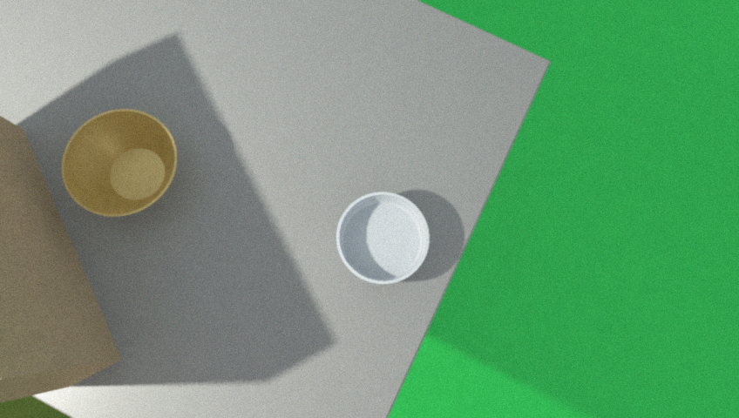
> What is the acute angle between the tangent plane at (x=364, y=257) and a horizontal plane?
0°.
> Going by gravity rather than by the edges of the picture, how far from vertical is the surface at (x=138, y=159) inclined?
90°.
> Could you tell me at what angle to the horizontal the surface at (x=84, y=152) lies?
60°.
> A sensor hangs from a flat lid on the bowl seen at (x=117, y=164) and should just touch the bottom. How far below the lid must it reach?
1.5 inches.
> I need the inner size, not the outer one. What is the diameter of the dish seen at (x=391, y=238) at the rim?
3.2 inches.
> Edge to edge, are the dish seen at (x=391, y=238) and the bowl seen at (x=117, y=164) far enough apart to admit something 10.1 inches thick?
No.
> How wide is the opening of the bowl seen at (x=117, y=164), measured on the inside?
3.8 inches.
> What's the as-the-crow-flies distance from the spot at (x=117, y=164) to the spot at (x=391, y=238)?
10.9 inches.
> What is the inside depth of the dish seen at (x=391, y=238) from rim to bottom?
0.8 inches.
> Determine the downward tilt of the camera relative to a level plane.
77°.
